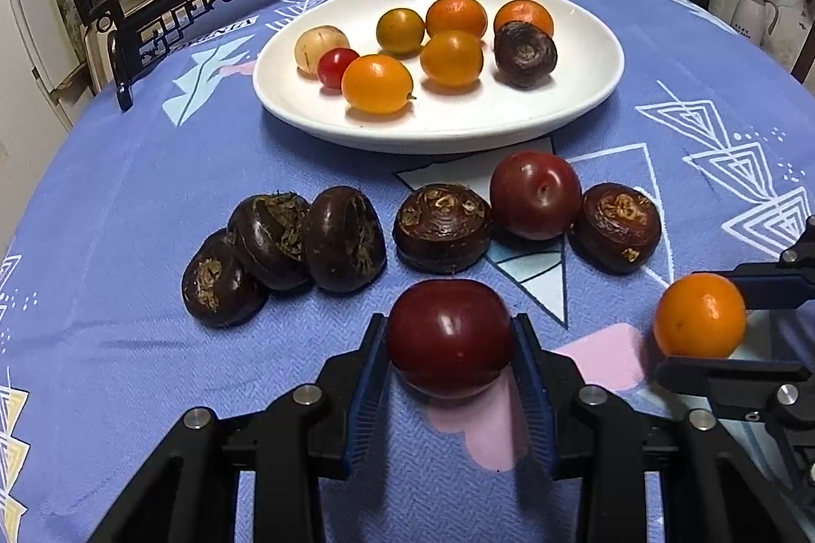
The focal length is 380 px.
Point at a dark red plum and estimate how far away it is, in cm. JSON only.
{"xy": [450, 335], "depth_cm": 9.8}
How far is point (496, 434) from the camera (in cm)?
11.3
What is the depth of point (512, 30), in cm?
20.7
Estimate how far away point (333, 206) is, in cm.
13.1
